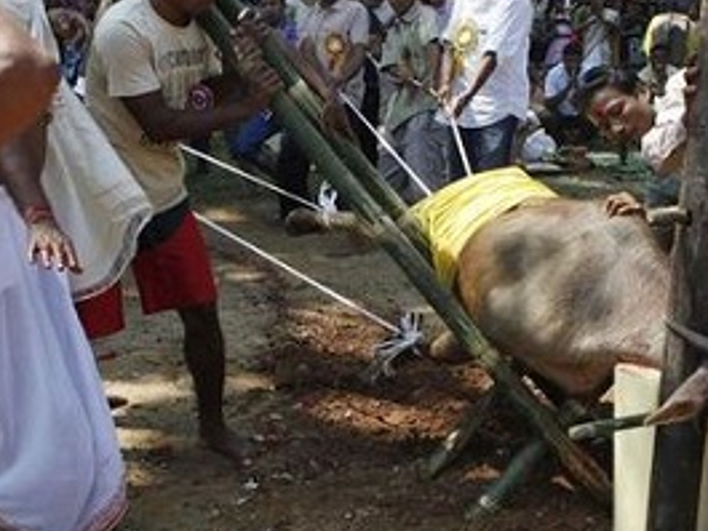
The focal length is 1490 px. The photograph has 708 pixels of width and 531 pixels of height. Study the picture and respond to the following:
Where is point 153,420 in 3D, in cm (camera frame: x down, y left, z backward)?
(59, 76, -567)

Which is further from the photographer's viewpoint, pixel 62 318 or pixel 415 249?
pixel 415 249

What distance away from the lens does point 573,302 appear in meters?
4.64

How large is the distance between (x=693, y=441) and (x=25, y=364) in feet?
5.99

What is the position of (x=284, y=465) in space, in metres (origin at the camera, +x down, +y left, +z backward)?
(0.69, 0.24, -5.20)

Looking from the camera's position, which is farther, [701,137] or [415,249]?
[415,249]

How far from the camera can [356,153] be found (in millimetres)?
5338

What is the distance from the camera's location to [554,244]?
15.9 feet

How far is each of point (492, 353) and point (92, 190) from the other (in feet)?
4.41

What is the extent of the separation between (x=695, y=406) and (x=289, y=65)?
2124 mm

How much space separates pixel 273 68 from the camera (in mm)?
5041

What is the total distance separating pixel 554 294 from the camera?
471cm

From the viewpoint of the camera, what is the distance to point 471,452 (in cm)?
527

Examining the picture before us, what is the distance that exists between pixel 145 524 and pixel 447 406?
5.09 feet

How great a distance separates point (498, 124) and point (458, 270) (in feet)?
8.82

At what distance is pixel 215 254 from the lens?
8632 millimetres

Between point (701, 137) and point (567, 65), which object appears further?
point (567, 65)

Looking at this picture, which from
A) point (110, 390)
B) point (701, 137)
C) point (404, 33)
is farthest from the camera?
point (404, 33)

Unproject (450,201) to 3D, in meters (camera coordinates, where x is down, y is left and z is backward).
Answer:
(-0.23, -0.34, -5.36)

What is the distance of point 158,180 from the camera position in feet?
16.1

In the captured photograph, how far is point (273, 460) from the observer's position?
5.25m

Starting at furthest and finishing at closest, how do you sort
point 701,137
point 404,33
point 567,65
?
point 567,65 → point 404,33 → point 701,137

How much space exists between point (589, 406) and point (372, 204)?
973 mm
